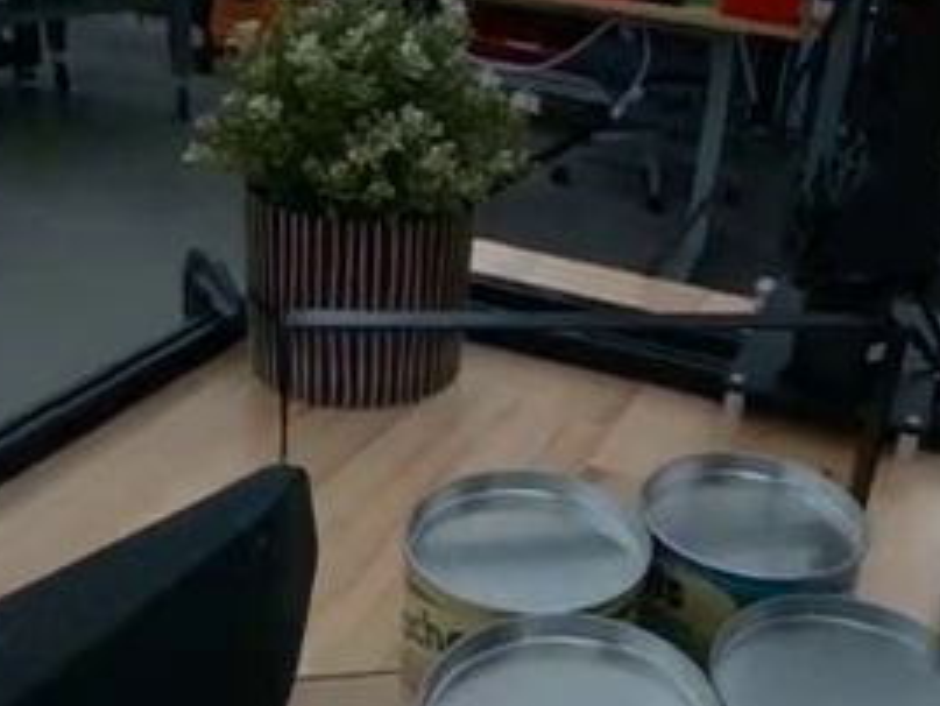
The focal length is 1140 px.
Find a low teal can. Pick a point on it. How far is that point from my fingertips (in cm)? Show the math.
Where the fingertips would meet: at (730, 536), depth ~ 11.0 cm
Low teal can: at (753, 522), depth ~ 33.5 cm
Forward = object depth - fingertip depth = 33.5 - 11.0 = 22.5 cm
Right of the fingertips ~ 2.7 cm
Down from the fingertips ~ 3.5 cm
Total distance = sqrt(forward**2 + right**2 + down**2) = sqrt(22.5**2 + 2.7**2 + 3.5**2) = 22.9 cm
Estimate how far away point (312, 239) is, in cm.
62.0
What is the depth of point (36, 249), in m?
3.035
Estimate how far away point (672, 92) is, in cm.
361.4
